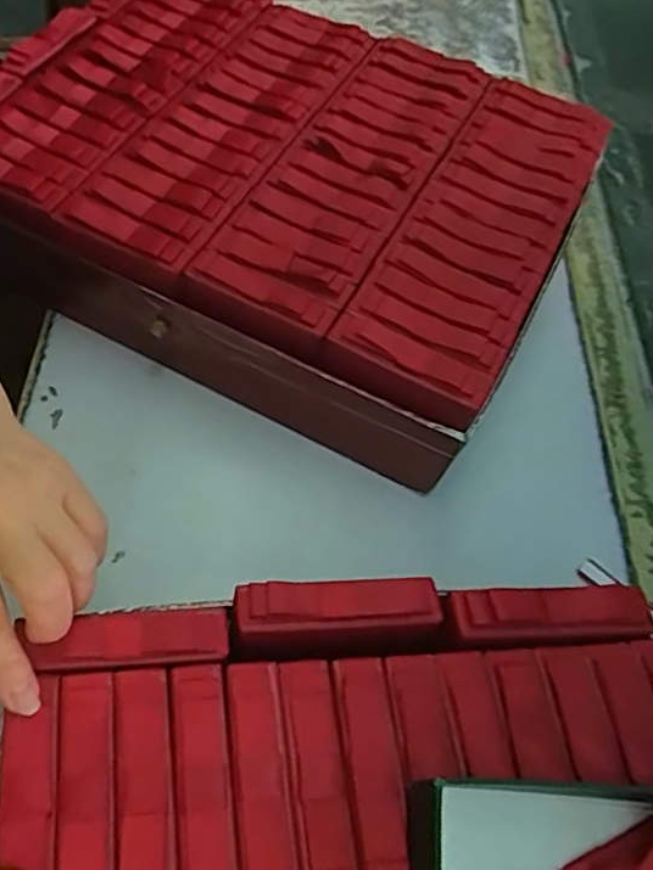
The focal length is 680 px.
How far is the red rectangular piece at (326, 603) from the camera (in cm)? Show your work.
Edge pixels: (234, 607), (439, 602)
Actual size ≈ 8.9 cm
Size in the image = √((439 - 234)² + (607 - 602)²) = 205 px
Depth = focal length × actual size / size in the image = 680 × 8.9 / 205 = 29.5 cm
